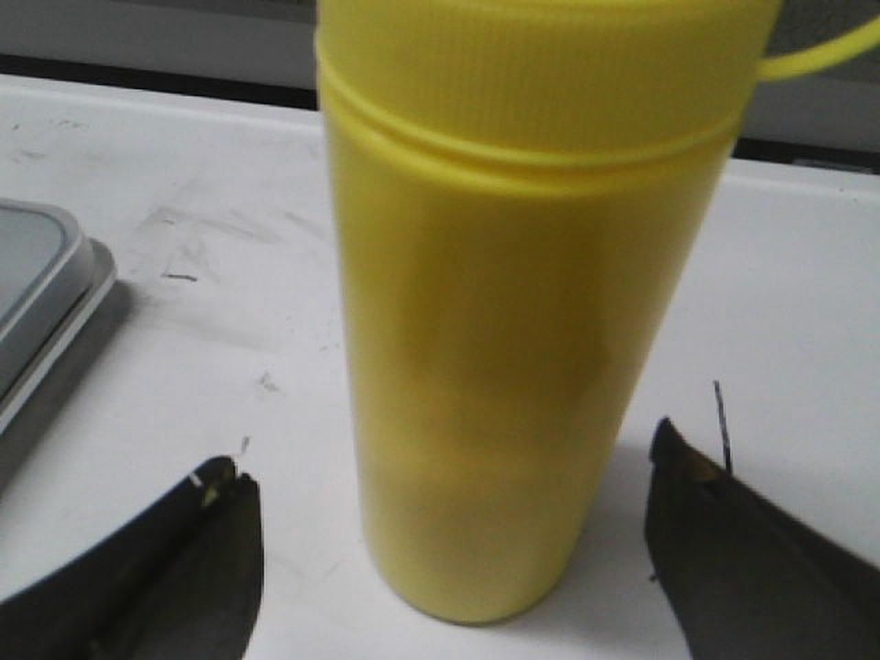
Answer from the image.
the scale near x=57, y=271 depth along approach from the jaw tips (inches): 4.4
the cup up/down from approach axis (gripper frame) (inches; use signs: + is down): -2.4
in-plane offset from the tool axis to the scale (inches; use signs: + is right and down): -5.0, -0.3
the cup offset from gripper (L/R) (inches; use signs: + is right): +0.3
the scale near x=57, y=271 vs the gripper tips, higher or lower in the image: higher
